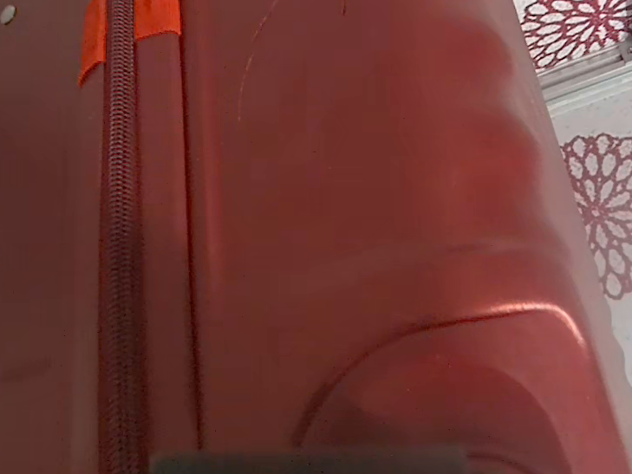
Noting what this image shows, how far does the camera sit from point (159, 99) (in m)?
0.182

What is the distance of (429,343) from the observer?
0.134 meters

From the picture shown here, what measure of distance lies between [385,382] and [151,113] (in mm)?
106

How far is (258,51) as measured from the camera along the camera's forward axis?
17.3 cm

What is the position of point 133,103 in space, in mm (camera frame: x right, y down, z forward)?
(-59, -41, 187)

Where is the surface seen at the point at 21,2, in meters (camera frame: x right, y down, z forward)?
(-0.132, -0.099, 0.254)

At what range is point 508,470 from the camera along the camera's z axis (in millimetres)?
124

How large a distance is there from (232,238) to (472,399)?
2.89 inches

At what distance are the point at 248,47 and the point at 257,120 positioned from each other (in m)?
0.024

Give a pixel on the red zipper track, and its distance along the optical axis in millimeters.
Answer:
(120, 202), 181 millimeters

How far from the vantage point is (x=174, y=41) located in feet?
0.610

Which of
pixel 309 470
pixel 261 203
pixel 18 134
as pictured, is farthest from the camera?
pixel 18 134

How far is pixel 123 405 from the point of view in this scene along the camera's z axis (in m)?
0.169

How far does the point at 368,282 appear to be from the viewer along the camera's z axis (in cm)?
14.3

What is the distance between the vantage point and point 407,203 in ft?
0.473

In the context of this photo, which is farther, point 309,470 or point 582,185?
point 582,185

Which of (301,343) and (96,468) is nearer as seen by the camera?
(301,343)

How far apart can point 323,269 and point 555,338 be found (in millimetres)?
56
